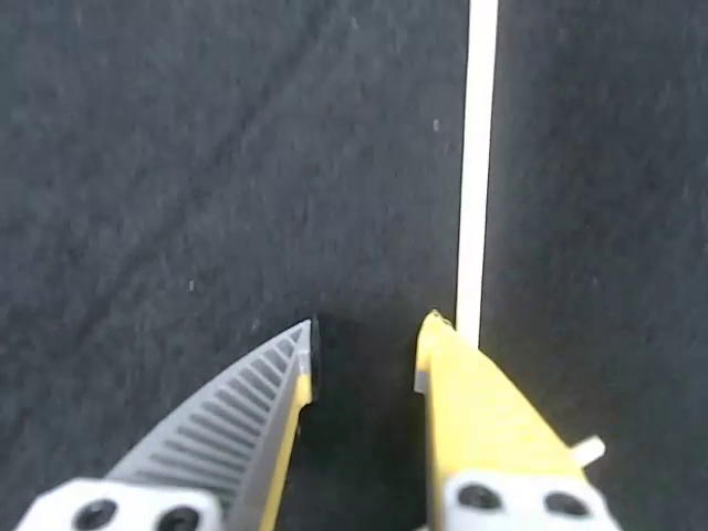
Input: Distance of the loose chopstick near (477,167) from the lens? In inches, please. No need to be exact. Answer in a sentence.
Output: Looking through the camera, the loose chopstick near (477,167) is about 5 inches away.
Input: Along the viewing direction, how far away is the surface at (191,341)? In inches, please. No need to be exact. Answer in a sentence.
Output: In this image, the depth of the surface at (191,341) is roughly 5 inches.
Input: which is nearer, the surface at (562,112) or the surface at (665,459)
Answer in a sentence.
Output: Measured from the camera, the closer of the surface at (562,112) and the surface at (665,459) is the surface at (562,112).
Input: Range to the surface at (51,468)? In inches, please. No need to be exact. Tell me briefly.
Output: The scene depth at the surface at (51,468) is 5 inches.
Input: how far away is the surface at (683,388) from the camera in this shot
In inches, please. No need to be exact. Answer in a sentence.
Output: The range from the camera to the surface at (683,388) is 6 inches.
Input: please estimate depth for the surface at (110,425)
In inches, please. No need to be exact. Answer in a sentence.
Output: Relative to the camera, the surface at (110,425) sits at a depth of 5 inches.
Input: What depth would a depth sensor at the camera report for the surface at (341,388)? In inches, please. No need to be exact. Tell me briefly.
Output: The depth of the surface at (341,388) is 6 inches.
